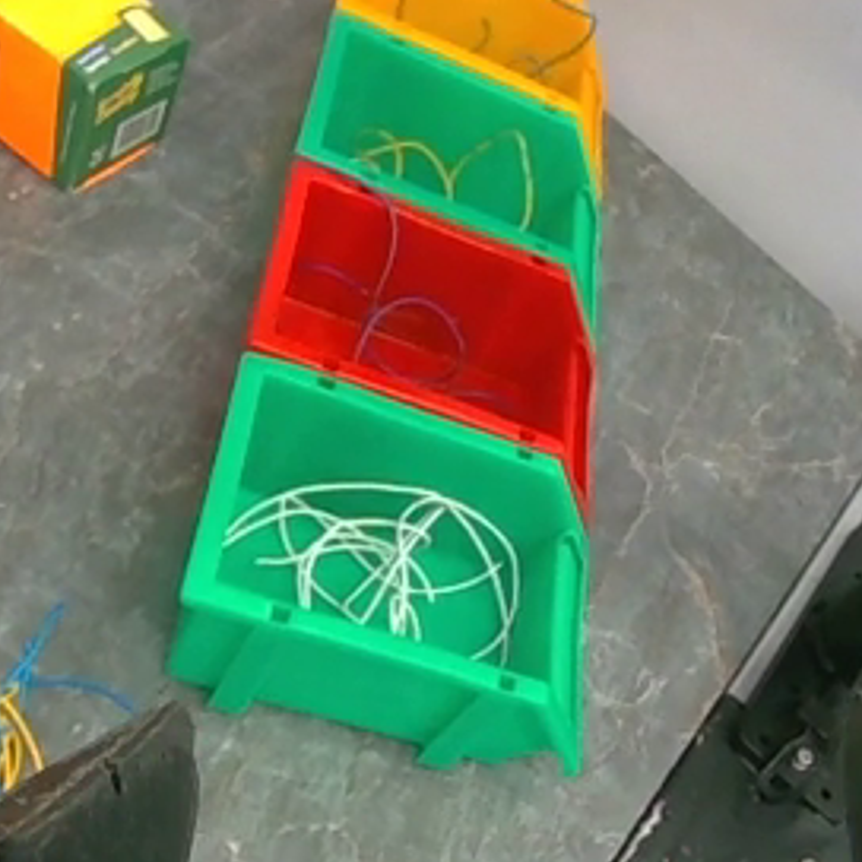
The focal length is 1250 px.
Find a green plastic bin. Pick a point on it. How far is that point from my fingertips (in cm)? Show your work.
Where the fingertips would meet: at (513, 733), depth: about 14.9 cm
Green plastic bin: at (299, 426), depth: about 51.2 cm
Ahead = object depth - fingertip depth = 51.2 - 14.9 = 36.3 cm
Right of the fingertips: about -9.4 cm
Down from the fingertips: about -7.9 cm
Distance = sqrt(ahead^2 + right^2 + down^2) = sqrt(36.3^2 + (-9.4)^2 + (-7.9)^2) = 38.3 cm
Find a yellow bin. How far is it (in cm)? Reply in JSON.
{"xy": [483, 11], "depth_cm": 74.3}
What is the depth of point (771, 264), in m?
0.837
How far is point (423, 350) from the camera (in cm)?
63.6
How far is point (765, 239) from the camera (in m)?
0.854
